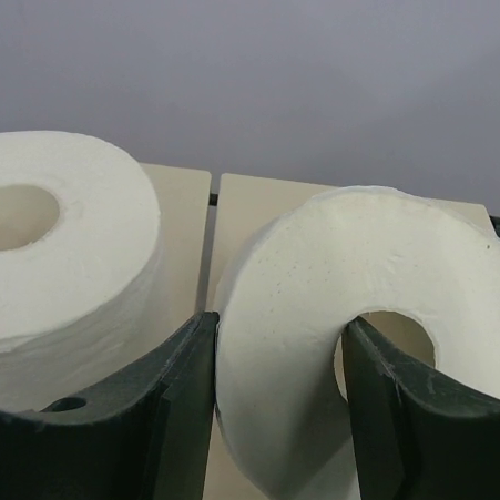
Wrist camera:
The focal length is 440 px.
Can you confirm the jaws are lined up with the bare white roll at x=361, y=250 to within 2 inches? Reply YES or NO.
YES
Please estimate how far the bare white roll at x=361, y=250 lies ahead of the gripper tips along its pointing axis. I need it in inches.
About 0.3 inches along the axis.
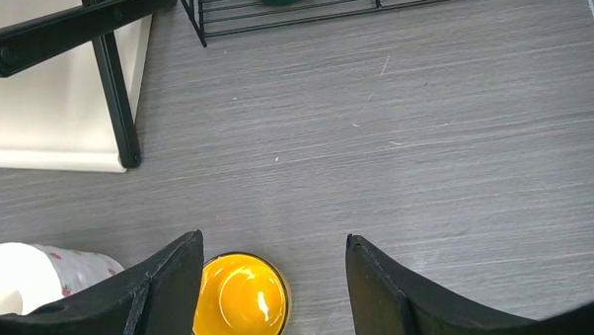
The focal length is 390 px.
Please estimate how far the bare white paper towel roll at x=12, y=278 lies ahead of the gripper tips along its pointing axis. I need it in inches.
About 2.7 inches along the axis.
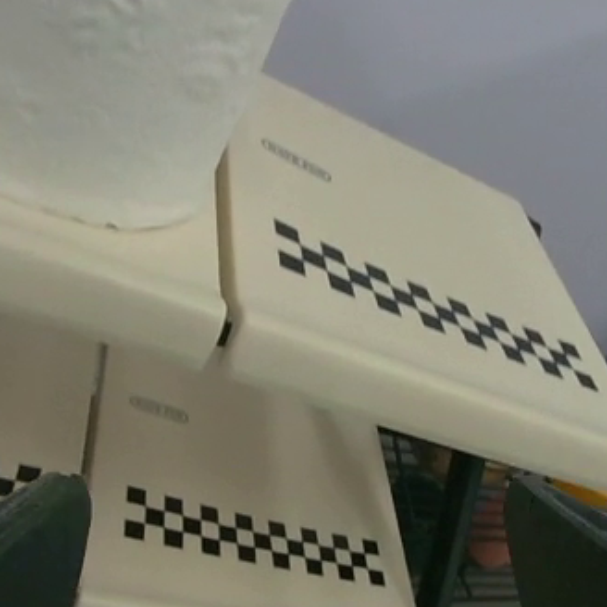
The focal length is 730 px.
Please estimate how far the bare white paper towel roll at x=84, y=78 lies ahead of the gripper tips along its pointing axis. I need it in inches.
About 5.0 inches along the axis.
